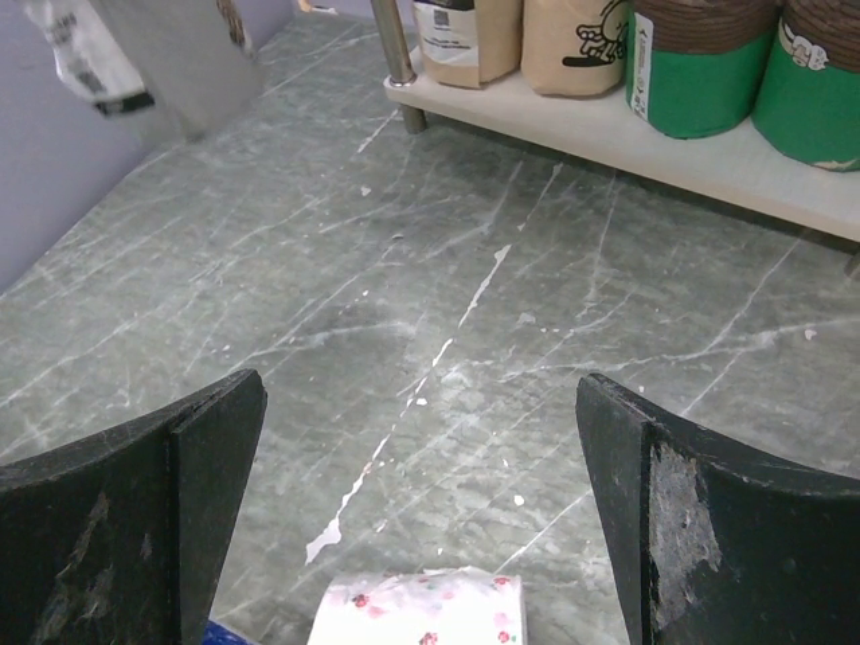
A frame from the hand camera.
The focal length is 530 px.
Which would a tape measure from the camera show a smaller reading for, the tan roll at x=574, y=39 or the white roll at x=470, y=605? the white roll
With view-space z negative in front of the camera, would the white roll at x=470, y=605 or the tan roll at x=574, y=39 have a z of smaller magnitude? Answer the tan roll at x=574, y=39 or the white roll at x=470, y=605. the white roll
